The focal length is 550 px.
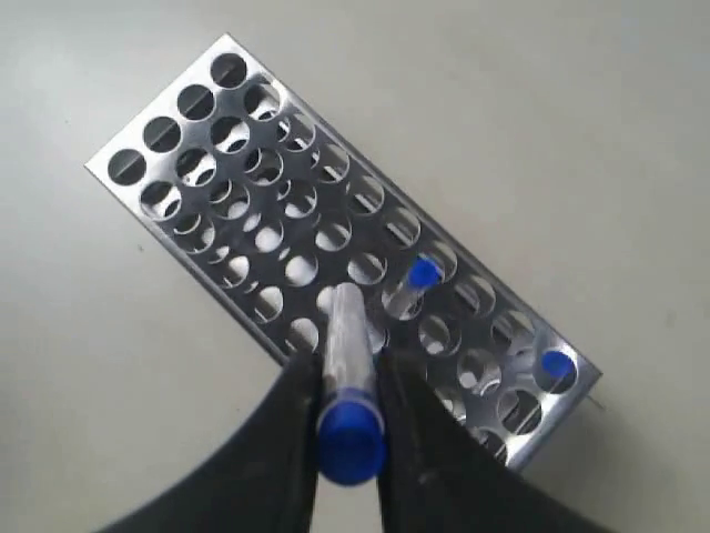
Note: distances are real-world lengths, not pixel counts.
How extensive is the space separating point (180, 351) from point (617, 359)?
284mm

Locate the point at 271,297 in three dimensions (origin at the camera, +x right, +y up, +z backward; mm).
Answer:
(-43, -28, -288)

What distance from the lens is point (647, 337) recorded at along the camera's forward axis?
1.169 feet

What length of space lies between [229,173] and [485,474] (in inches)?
9.87

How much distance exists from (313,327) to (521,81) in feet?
0.79

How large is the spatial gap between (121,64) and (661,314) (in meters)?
0.42

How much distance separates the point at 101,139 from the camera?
1.302 ft

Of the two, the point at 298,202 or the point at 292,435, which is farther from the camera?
the point at 298,202

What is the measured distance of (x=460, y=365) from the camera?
275 millimetres

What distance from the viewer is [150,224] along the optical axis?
0.29m

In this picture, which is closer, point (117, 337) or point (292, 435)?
point (292, 435)

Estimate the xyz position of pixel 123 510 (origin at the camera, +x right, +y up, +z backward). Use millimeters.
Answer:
(-144, -167, -346)

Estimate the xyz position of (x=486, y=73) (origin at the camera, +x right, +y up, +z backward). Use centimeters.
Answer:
(9.6, 12.2, -39.8)

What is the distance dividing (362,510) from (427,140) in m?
0.25

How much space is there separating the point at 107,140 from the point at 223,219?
16.1cm

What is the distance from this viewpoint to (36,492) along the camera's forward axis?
0.35 metres

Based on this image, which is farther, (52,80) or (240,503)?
(52,80)

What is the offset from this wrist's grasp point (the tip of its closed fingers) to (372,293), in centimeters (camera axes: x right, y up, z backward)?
(1.0, 0.6, -16.3)

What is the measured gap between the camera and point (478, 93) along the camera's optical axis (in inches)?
15.55

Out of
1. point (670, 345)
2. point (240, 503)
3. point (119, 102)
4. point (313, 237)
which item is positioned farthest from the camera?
point (119, 102)

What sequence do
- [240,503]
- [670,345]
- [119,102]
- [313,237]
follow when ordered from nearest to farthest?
[240,503] → [313,237] → [670,345] → [119,102]

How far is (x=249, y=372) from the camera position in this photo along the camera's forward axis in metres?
0.36

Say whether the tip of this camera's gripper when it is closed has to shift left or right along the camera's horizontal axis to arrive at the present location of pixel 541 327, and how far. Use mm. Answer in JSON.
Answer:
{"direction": "right", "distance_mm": 94}

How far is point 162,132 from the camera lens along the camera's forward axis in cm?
30.7

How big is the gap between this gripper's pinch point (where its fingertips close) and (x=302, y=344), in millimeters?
168

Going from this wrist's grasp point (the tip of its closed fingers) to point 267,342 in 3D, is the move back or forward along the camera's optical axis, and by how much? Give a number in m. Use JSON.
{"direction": "forward", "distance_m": 0.158}

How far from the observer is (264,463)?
0.242 feet
